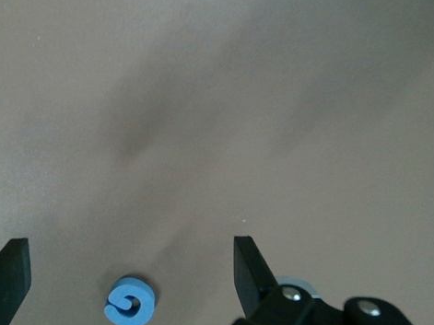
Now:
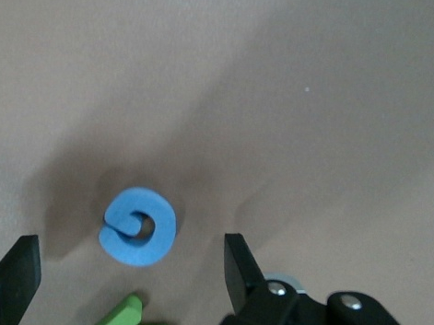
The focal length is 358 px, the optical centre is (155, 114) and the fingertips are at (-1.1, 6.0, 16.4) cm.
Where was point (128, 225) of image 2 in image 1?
[123, 303]
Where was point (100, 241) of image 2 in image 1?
[105, 313]
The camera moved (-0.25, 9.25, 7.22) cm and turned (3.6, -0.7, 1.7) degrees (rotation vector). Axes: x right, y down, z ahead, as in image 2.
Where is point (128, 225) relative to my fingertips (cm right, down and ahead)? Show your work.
In image 1: (123, 303)
Lens distortion: small
Corrected for the turn = (123, 303) rotated by (-3.6, 0.7, -1.7) degrees = (132, 333)
Disparity in y = 333 - 225 = 108 px
Pixels from centre = 333 - 114 = 219 px
Depth = (focal length · move down - pixels from centre · move ahead) / disparity = (358 · 9.25 - 219 · 7.22) / 108 = (3311.5 - 1581.18) / 108 = 1730.32 / 108 = 16.0 cm
Right of the camera = (x - centre x) · depth / focal length = (128 - 155) · 16.0 / 358 = -1.2 cm
Down from the camera = (y - centre y) · depth / focal length = (225 - 114) · 16.0 / 358 = 5.0 cm
From the fingertips = (right, down, depth) - fingertips = (-1.2, 5.0, 16.0) - (-1.1, 6.0, 16.4) = (-0.1, -1.0, -0.4) cm
Between the fingers? maybe
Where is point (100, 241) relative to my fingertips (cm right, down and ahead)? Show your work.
In image 1: (105, 313)
Lens distortion: small
Corrected for the turn = (105, 313) rotated by (-3.6, 0.7, -1.7) degrees = (114, 345)
Disparity in y = 345 - 241 = 104 px
Pixels from centre = 345 - 114 = 231 px
Depth = (focal length · move down - pixels from centre · move ahead) / disparity = (358 · 9.25 - 231 · 7.22) / 104 = (3311.5 - 1667.82) / 104 = 1643.68 / 104 = 15.8 cm
Right of the camera = (x - centre x) · depth / focal length = (100 - 155) · 15.8 / 358 = -2.4 cm
Down from the camera = (y - centre y) · depth / focal length = (241 - 114) · 15.8 / 358 = 5.6 cm
From the fingertips = (right, down, depth) - fingertips = (-2.4, 5.6, 15.8) - (-1.1, 6.0, 16.4) = (-1.3, -0.4, -0.6) cm
Between the fingers? yes
